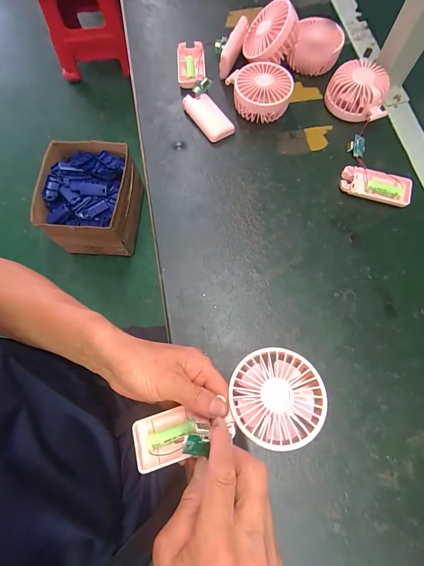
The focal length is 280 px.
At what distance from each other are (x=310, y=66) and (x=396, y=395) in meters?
0.520

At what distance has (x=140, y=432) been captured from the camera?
0.275 meters

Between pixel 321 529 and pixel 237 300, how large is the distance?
0.253 m

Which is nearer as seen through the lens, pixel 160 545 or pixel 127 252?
pixel 160 545

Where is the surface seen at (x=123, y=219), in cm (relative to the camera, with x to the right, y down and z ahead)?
(-32.9, -23.6, 105.4)

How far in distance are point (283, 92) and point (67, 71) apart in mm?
1508

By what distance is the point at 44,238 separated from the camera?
4.034 feet

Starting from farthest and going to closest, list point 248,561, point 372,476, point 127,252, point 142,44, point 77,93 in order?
1. point 77,93
2. point 127,252
3. point 142,44
4. point 372,476
5. point 248,561

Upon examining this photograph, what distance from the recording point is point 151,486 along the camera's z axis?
1.215 feet

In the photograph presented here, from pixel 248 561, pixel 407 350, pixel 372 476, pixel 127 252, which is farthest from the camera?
pixel 127 252

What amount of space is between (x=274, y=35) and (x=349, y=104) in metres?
0.161

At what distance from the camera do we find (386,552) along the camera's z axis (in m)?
0.282

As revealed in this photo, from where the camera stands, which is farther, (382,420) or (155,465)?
(382,420)

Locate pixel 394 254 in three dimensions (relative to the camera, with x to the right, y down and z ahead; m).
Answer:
(0.248, -0.038, 0.385)

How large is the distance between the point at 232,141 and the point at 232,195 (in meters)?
0.099

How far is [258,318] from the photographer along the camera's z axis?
356 mm

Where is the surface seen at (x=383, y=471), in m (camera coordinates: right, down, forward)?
(0.184, 0.202, 0.304)

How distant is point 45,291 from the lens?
32.2 cm

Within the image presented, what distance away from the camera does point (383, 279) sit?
0.376 metres

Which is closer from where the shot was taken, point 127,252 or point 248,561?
point 248,561

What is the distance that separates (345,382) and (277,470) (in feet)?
0.408

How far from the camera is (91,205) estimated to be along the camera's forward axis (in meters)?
0.981

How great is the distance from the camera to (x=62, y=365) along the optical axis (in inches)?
14.15
